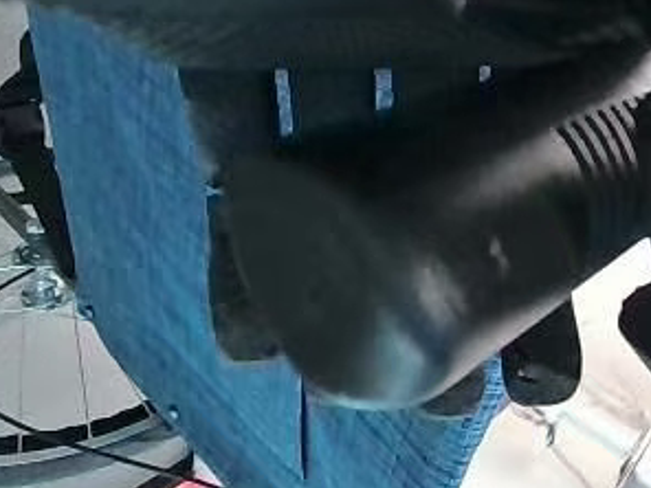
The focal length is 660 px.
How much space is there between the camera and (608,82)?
80mm

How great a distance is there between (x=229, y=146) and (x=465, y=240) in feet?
0.171

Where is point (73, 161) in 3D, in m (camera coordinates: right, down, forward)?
(-0.096, -0.031, 0.275)

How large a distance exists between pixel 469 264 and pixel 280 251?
26 millimetres

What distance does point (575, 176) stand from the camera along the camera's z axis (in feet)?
0.251

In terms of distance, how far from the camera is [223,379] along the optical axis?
0.259 metres

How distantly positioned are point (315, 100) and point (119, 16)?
0.118 ft

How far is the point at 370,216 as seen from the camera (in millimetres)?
75

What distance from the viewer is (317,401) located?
21.0cm

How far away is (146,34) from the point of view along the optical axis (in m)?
0.073

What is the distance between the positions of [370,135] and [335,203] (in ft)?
0.034

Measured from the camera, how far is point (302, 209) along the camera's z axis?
81 millimetres

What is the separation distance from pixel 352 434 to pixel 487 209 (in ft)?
0.466

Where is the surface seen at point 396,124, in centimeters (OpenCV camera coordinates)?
(0.9, -1.5, 8.2)

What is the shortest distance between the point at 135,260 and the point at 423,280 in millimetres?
221

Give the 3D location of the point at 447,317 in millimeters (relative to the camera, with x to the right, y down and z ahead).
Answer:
(13, 8, 71)

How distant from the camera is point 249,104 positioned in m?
0.106

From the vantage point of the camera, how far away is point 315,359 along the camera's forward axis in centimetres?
8.5
